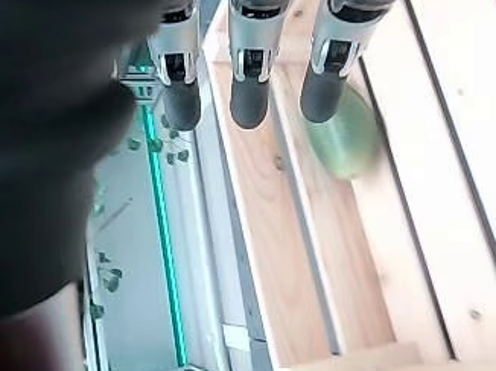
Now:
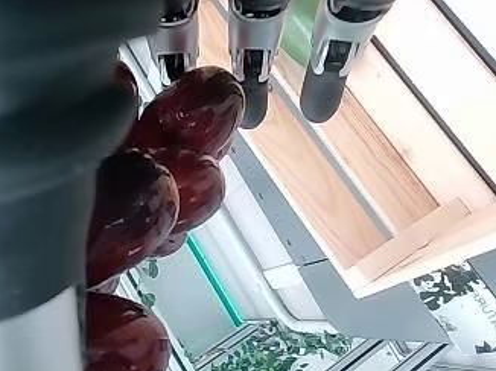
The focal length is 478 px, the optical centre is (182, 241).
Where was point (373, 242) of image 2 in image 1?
[318, 351]
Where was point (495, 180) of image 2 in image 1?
[454, 341]
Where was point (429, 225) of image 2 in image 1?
[378, 358]
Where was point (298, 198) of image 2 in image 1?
[265, 280]
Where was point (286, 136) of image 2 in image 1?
[278, 216]
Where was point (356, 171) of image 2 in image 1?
[330, 276]
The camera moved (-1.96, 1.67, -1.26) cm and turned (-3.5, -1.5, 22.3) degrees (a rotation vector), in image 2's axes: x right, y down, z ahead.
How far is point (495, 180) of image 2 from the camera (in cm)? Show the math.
Same point in image 1: (454, 341)
Lens distortion: small
With the camera's turn undone = (454, 341) rotated by (3.5, 1.5, -22.3) degrees = (482, 199)
Parallax in y = 199 - 180 = 19 px
Pixels from centre = 199 - 241 = -42 px
Depth = (focal length · move down - pixels from centre · move ahead) / parallax = (478 · 1.67 - (-42) · (-1.26)) / 19 = (798.26 - 52.92) / 19 = 745.34 / 19 = 39.2 cm
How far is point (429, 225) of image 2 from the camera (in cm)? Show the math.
Same point in image 1: (378, 358)
Lens distortion: small
With the camera's turn undone = (378, 358) rotated by (3.5, 1.5, -22.3) degrees = (415, 244)
Parallax in y = 244 - 225 = 19 px
Pixels from centre = 244 - 241 = 3 px
Depth = (focal length · move down - pixels from centre · move ahead) / parallax = (478 · 1.67 - 3 · (-1.26)) / 19 = (798.26 - (-3.78)) / 19 = 802.04 / 19 = 42.2 cm
